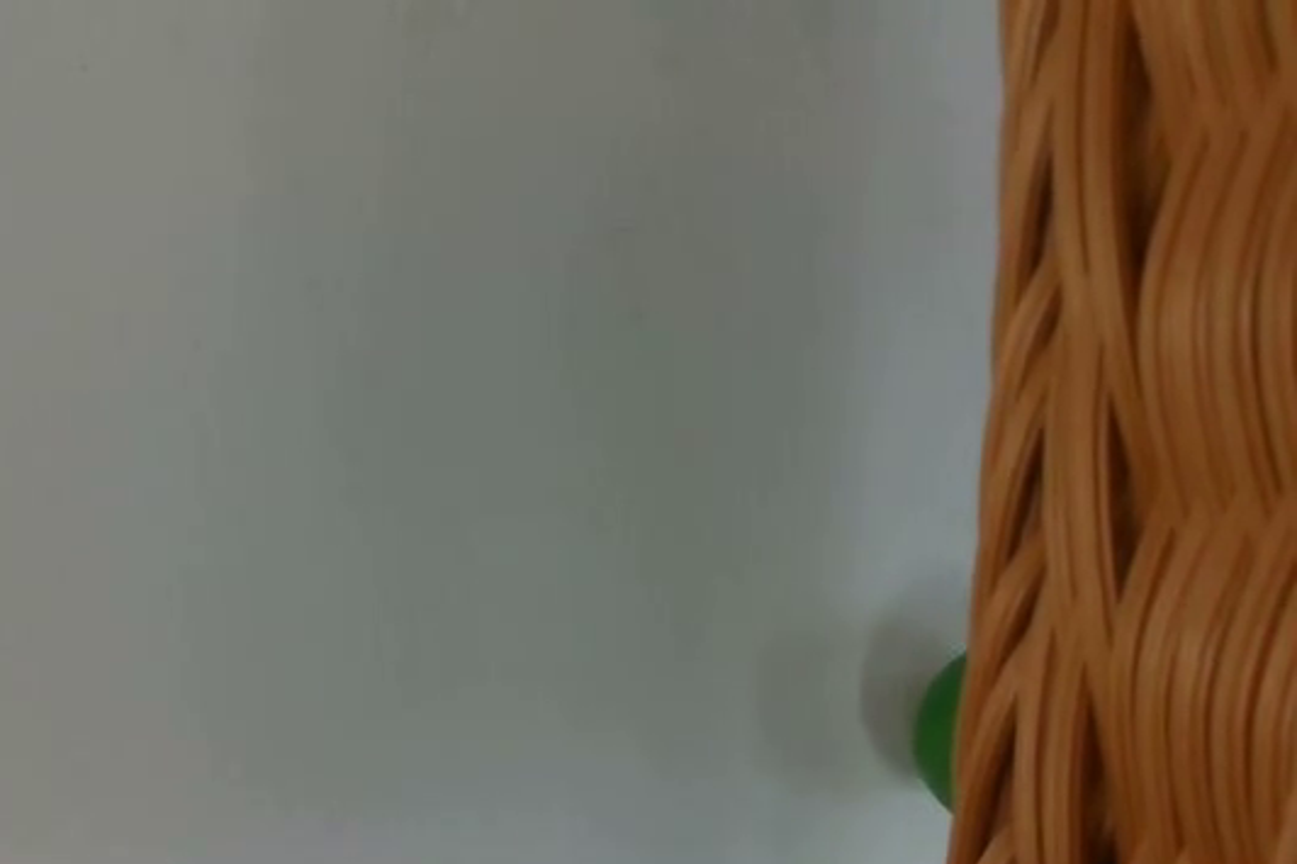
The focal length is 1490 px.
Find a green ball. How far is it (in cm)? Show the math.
Position in the image: (925, 743)
Opposite edges: (931, 790), (942, 669)
Size in pixels = sqrt((942 - 931)^2 + (790 - 669)^2) = 121 px
True size: about 2.9 cm
Distance from the camera = focal length * true size / size in pixels = 1490 * 2.9 / 121 = 35.7 cm
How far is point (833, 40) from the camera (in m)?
0.317
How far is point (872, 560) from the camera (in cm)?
33.8
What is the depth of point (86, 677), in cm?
25.4
